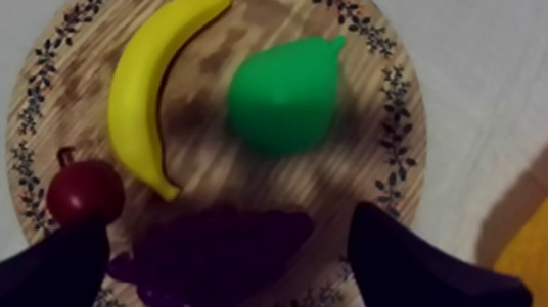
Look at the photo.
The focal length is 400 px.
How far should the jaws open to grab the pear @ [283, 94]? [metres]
about 0.066 m
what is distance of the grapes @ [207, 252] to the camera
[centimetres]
about 21.9 cm
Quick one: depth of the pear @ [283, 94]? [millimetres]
about 223 mm
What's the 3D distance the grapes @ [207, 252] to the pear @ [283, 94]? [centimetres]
about 10.0 cm
